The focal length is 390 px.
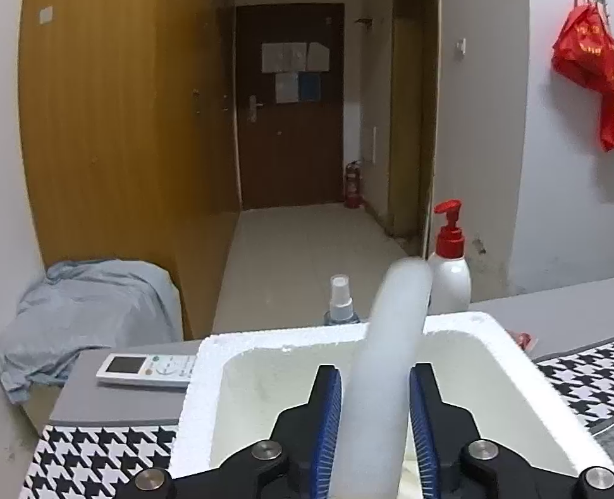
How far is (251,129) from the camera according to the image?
12.081ft

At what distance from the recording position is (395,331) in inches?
5.11

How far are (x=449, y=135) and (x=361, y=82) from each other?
77.43 inches

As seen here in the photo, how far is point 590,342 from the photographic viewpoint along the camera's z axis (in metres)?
0.414

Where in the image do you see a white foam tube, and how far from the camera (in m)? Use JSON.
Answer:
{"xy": [388, 379], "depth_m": 0.116}

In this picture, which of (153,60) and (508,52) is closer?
(153,60)

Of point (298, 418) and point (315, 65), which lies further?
point (315, 65)

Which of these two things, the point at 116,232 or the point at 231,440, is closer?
the point at 231,440

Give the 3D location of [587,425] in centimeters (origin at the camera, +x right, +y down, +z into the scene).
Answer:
(28.1, 18.0, 29.1)

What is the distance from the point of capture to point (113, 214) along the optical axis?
1.293 m

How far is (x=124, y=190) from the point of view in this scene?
4.164ft

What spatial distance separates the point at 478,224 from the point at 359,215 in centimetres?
202.0

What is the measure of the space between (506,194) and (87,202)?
5.238ft

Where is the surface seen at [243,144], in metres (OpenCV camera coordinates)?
(-0.645, -1.031, 3.731)

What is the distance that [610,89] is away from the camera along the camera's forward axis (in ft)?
3.448

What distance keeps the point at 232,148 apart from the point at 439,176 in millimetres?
2098

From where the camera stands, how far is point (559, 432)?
128mm

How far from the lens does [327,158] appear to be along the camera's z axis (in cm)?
385.9
